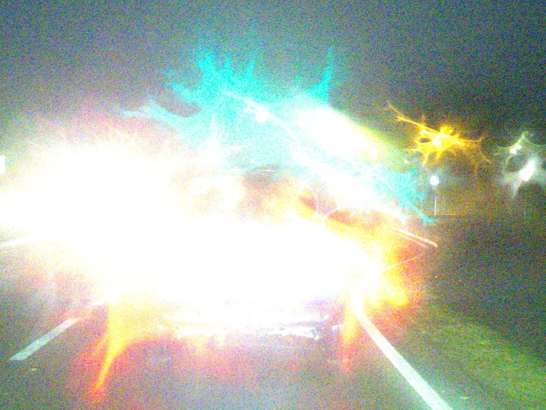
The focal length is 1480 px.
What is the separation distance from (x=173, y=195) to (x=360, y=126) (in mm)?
67382

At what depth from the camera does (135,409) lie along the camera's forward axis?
10.1 metres

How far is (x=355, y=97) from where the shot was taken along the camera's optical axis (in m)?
78.8

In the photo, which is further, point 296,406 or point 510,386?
point 296,406

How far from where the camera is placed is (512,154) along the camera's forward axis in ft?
227

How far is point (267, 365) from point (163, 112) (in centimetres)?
216

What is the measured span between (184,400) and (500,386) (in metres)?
2.51

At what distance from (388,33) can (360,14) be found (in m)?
1.80

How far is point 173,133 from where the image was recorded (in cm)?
1173

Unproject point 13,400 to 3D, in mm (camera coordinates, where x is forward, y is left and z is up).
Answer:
(10706, 1883, -1406)

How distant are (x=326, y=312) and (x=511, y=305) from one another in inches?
271

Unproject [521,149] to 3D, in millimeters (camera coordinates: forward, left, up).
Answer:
(69032, -11582, 2551)

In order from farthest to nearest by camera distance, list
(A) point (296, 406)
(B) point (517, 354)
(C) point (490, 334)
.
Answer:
(C) point (490, 334) > (B) point (517, 354) > (A) point (296, 406)

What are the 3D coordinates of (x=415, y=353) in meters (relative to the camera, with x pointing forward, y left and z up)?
(12.82, -1.23, -1.27)

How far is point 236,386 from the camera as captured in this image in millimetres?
11726

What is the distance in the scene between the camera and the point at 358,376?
1190 cm

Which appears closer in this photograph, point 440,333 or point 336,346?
point 336,346

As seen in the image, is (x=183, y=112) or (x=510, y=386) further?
(x=183, y=112)

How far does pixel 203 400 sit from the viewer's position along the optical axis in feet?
37.9

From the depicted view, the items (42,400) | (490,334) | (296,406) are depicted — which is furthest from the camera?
(490,334)

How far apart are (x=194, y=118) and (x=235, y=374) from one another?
2061mm

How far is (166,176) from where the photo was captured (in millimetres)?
11839

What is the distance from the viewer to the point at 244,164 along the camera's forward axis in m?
11.9
